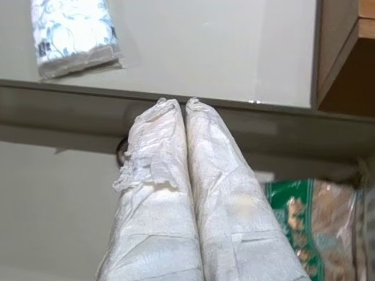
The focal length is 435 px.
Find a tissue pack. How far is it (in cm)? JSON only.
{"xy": [72, 7], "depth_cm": 53.7}
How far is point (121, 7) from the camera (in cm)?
57.2
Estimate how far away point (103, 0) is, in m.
0.551
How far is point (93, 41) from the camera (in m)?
0.516
